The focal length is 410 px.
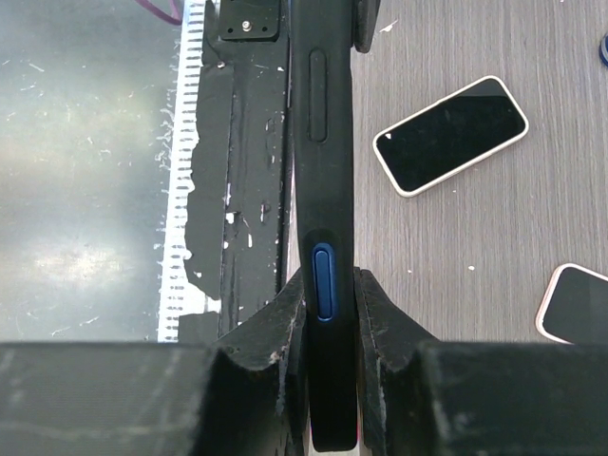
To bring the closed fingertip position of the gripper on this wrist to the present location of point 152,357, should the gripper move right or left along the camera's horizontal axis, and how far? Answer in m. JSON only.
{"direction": "left", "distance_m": 0.024}

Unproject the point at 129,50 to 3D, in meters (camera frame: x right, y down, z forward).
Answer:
(-0.206, -0.211, 0.508)

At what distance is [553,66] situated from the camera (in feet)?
1.346

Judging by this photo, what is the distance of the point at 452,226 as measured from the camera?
411 millimetres

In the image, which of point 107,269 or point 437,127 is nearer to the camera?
point 437,127

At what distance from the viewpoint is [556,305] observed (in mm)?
375

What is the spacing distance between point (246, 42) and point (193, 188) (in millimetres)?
179

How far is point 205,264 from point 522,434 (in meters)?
0.444

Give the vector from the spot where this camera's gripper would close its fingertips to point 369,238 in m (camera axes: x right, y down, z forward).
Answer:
(0.058, -0.006, 0.278)

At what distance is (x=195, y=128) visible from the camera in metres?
0.478

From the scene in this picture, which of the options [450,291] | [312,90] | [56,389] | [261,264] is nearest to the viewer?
[56,389]

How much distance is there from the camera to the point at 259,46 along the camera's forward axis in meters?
0.476

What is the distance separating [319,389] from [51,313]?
1.571 ft

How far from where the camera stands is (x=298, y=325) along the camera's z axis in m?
0.092

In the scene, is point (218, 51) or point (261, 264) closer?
point (261, 264)

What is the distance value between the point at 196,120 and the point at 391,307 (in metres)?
0.429

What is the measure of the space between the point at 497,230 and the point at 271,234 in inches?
9.30

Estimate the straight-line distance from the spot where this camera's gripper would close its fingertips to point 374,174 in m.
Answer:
0.302

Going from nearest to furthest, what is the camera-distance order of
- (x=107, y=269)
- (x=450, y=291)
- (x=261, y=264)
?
(x=450, y=291) < (x=261, y=264) < (x=107, y=269)

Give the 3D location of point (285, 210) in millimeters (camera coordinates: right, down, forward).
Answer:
(-19, -19, 460)

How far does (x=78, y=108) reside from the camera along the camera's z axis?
0.511 meters

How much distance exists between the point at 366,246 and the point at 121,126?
316 millimetres

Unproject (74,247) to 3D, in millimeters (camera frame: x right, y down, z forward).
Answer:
(-258, 22, 488)

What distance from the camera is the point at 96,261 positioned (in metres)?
0.481

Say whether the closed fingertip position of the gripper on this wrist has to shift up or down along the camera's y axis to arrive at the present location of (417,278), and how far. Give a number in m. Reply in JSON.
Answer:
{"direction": "down", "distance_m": 0.035}

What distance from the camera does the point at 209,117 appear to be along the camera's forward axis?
0.476 meters

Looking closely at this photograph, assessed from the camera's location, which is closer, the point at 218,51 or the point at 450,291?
the point at 450,291
